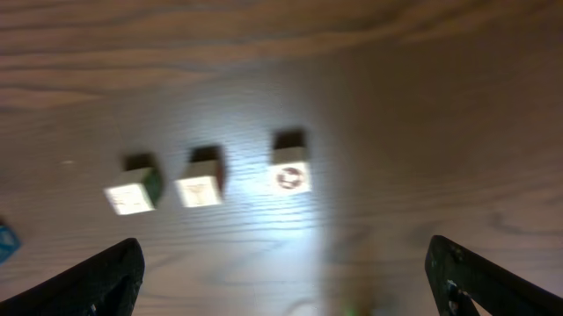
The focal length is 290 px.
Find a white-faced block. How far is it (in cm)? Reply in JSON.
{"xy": [290, 175], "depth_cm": 23.3}
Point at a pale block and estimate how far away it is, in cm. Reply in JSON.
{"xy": [134, 191], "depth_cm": 24.1}
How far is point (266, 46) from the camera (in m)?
0.22
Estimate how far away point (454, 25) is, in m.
0.21
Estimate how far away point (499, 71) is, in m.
0.23
